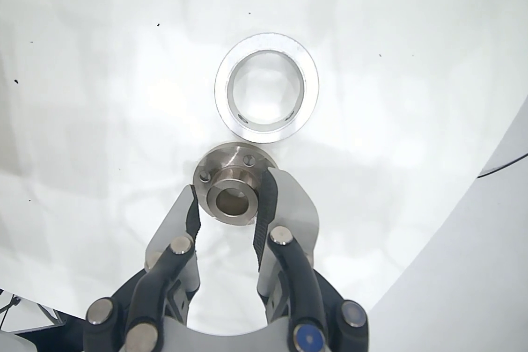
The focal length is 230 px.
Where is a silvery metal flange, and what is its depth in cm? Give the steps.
Location: (262, 42)
Opposite edges: (266, 33), (266, 142)
Apparent size = 142 - 33 = 109 px
Actual size ≈ 5.2 cm
Depth = focal length · actual size / apparent size = 230 · 5.2 / 109 = 11.0 cm
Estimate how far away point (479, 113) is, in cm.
11.0
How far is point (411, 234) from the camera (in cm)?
15.1
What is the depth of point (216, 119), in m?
0.132
